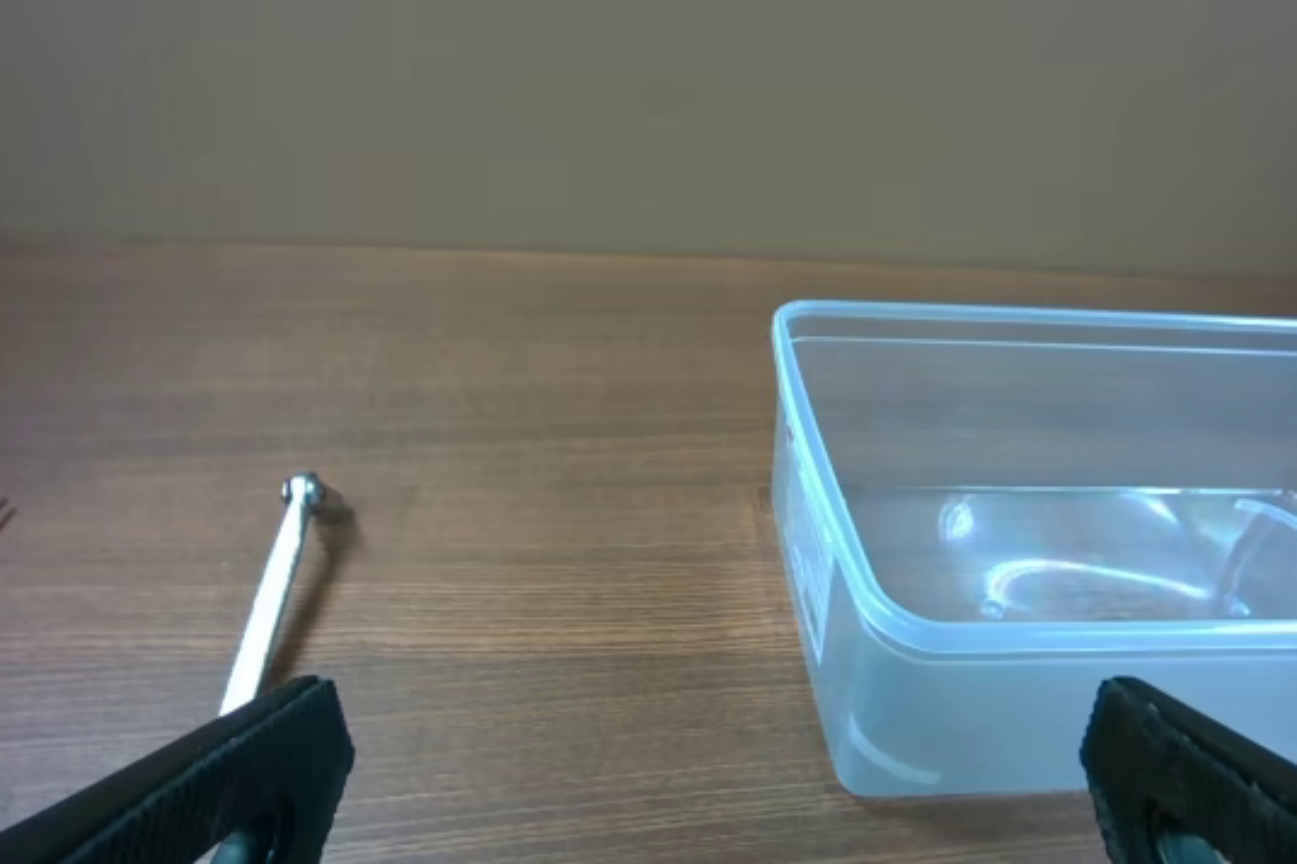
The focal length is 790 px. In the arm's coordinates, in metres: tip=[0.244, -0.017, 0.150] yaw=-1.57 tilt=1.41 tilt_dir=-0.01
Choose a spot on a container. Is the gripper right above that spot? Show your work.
Container: at (1160, 497)
Where the gripper would land: below the picture
Offset right in the picture: about 0.240 m
Offset up in the picture: about 0.254 m
Picture right, in the arm's axes = (cos(yaw), sin(yaw)) = (cos(-1.57), sin(-1.57)) = (0.001, -1.000)
Picture up, in the arm's axes = (-sin(yaw), cos(yaw)) = (1.000, 0.001)
Move = offset right * picture right + offset up * picture up = 0.240 * (0.001, -1.000) + 0.254 * (1.000, 0.001) = (0.254, -0.240) m
Target = tip + move = (0.244, -0.017) + (0.254, -0.240) = (0.498, -0.257) m
Length of the move = sqrt(0.254^2 + (-0.240)^2) = 0.349 m
Lined up (within 0.02 m)? 0.349 >= 0.02, so no
